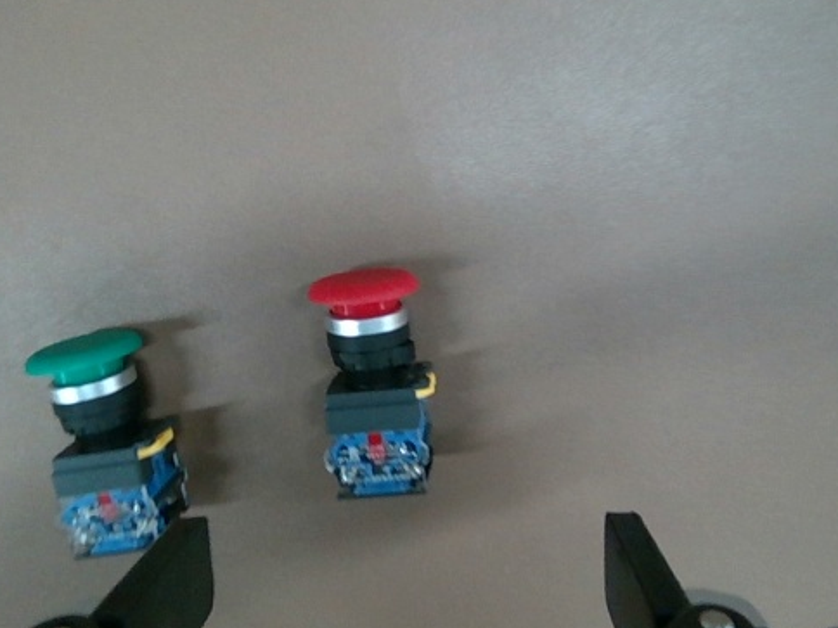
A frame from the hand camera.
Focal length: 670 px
Input: Given the gripper's current pointing direction, how far ahead of the fingertips is the green-capped button at 101,436? Tell me briefly.
Output: Still 7.9 centimeters.
Input: Is the green-capped button at 101,436 located on the left relative to the gripper in this image? Yes or no?
Output: Yes.
